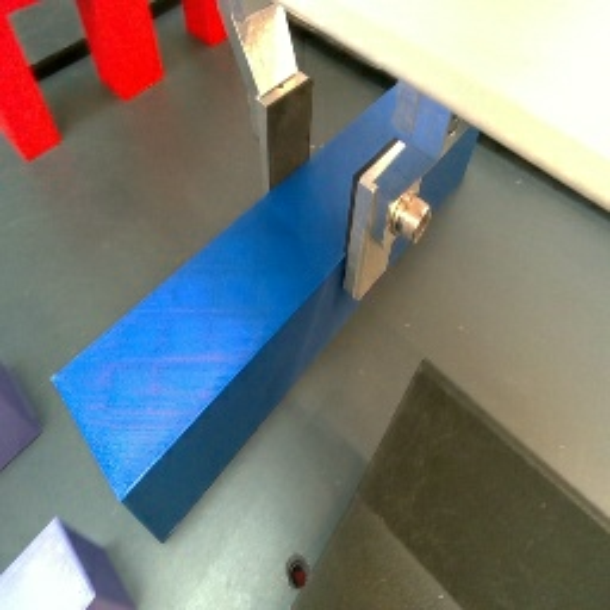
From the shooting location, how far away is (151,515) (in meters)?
0.122

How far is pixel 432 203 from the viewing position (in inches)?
7.44

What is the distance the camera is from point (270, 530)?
4.88 inches

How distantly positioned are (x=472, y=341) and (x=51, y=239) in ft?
0.655

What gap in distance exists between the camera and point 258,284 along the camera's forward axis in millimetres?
141

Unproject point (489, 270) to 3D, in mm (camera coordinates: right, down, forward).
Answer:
(92, -13, 177)

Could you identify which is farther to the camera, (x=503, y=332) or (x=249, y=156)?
(x=249, y=156)

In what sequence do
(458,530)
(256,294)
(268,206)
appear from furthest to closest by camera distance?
(268,206) > (256,294) > (458,530)

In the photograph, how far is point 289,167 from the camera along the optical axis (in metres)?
0.172

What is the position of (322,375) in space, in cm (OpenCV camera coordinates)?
(1.0, 2.0, 15.0)

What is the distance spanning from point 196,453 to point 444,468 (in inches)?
3.13

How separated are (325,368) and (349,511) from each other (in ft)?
0.145

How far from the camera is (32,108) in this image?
0.197 metres

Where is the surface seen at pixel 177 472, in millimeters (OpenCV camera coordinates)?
(-40, 41, 122)

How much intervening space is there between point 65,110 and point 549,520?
281mm

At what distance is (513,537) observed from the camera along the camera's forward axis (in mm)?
101

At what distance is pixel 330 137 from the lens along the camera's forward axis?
0.221 meters

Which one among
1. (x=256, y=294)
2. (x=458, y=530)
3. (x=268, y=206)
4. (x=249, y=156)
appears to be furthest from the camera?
(x=249, y=156)

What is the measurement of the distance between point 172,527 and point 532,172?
0.741 ft

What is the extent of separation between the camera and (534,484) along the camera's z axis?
97 millimetres

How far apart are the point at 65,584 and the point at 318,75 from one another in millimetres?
244

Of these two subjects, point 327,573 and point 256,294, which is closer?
point 327,573
